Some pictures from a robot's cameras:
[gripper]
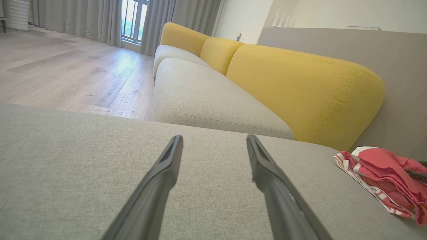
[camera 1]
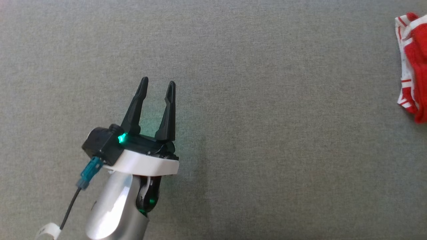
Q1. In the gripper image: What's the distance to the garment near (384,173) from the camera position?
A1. 0.317 metres.

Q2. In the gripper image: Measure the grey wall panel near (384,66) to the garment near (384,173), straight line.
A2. 0.719 metres.

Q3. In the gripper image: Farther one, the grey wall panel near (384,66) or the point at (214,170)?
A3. The grey wall panel near (384,66).

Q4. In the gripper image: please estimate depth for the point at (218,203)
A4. 0.183 metres.

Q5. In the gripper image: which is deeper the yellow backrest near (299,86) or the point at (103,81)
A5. The point at (103,81).

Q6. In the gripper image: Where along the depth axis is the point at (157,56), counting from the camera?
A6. 1.711 metres.

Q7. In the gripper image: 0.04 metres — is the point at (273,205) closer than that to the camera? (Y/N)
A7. N.

